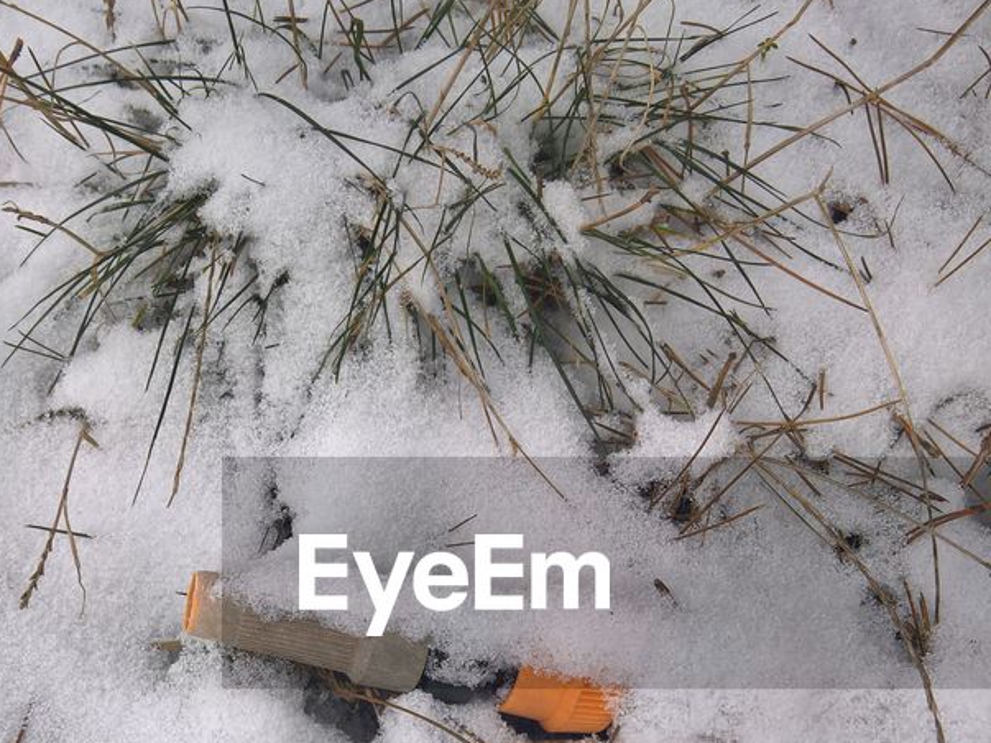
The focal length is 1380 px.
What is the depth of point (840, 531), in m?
0.537
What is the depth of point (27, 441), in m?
0.543
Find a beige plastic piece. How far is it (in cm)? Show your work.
Pixel: (303, 640)
Opposite edges: (184, 607), (421, 674)
Size in pixels = √((421 - 184)² + (674 - 607)²) = 246 px
True size ≈ 9.0 cm
Depth = focal length × true size / size in pixels = 1380 × 9.0 / 246 = 50.5 cm
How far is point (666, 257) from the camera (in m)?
0.534
